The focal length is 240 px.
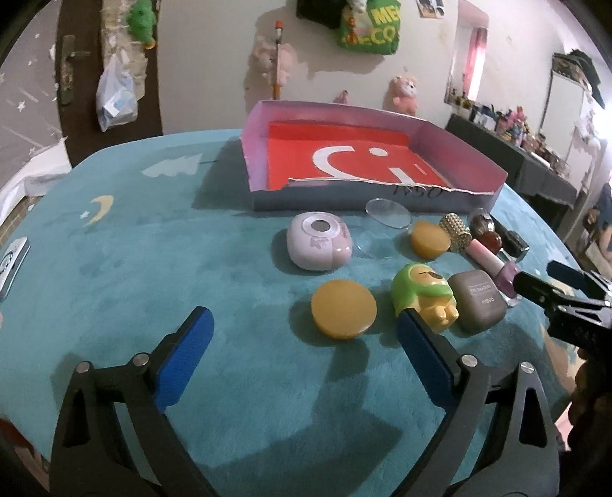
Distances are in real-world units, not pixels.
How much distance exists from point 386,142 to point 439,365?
399 millimetres

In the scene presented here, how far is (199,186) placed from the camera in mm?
240

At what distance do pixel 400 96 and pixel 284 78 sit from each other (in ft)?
2.16

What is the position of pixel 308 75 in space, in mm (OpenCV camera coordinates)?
(27, -903, 1032)

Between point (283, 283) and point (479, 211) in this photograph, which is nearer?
point (283, 283)

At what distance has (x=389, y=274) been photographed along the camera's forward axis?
0.548ft

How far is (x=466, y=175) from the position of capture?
0.945 ft

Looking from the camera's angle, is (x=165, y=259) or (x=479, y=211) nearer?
(x=165, y=259)

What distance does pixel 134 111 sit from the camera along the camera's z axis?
0.64 m

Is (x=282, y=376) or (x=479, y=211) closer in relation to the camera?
(x=282, y=376)

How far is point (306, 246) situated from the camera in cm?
15.3

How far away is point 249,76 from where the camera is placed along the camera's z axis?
1.00 meters

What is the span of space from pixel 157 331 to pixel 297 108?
0.36m

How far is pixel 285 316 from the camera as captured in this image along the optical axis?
0.447 ft

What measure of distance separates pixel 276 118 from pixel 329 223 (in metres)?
0.26

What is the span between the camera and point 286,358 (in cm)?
11.7

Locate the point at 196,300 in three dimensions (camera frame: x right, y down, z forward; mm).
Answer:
(-69, 36, 137)

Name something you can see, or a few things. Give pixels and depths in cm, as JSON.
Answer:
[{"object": "teal blanket", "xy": [153, 268], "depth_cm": 15.2}, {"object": "green toy", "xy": [421, 293], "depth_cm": 11.7}, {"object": "orange disc", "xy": [343, 309], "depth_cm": 12.5}]
